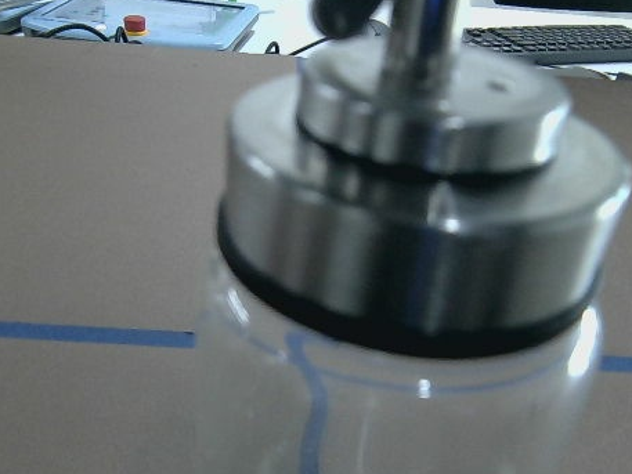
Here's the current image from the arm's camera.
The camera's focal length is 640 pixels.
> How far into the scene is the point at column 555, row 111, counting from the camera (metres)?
roughly 0.162 metres
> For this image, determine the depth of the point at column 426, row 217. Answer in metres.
roughly 0.112 metres
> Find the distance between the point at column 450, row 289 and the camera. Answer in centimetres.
roughly 12.2 centimetres
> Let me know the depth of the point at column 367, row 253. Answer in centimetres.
roughly 11.6 centimetres
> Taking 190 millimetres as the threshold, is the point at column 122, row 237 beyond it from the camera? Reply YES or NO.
YES
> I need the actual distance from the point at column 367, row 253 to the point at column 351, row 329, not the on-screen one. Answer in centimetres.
roughly 1.9 centimetres
